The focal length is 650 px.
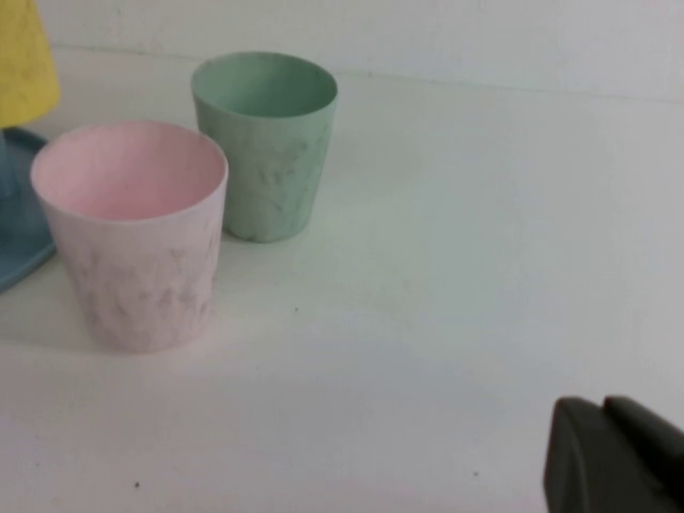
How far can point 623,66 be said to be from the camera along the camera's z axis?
0.580 m

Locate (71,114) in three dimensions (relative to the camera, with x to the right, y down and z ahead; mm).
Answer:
(-195, -113, 473)

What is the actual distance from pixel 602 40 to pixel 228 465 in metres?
0.489

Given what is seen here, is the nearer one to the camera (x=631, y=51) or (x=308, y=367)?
(x=308, y=367)

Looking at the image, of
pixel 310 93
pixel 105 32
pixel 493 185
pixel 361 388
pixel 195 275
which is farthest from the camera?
pixel 105 32

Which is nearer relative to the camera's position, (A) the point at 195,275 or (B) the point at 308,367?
(A) the point at 195,275

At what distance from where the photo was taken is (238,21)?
0.546 metres

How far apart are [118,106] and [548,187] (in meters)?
0.322

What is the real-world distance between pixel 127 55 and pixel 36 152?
0.573ft

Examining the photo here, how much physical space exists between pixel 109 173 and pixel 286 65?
0.127m

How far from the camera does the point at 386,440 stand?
11.28 inches

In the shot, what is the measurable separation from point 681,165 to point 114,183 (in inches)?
16.66

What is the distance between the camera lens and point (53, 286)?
0.334 meters

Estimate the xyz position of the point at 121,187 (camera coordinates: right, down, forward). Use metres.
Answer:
(-0.104, -0.039, 0.310)

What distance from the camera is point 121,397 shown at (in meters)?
0.289

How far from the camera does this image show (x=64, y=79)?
1.672ft

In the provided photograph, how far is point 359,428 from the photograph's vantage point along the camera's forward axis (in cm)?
29.0

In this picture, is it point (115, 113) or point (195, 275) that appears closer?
point (195, 275)

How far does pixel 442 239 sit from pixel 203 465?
0.674 feet

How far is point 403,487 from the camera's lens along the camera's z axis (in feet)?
0.887

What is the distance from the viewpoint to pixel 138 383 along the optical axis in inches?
11.61

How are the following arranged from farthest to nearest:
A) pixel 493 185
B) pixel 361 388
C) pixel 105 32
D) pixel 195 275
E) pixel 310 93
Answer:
pixel 105 32 > pixel 493 185 > pixel 310 93 > pixel 361 388 > pixel 195 275

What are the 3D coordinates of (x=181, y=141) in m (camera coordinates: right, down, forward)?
(-0.074, -0.060, 0.303)
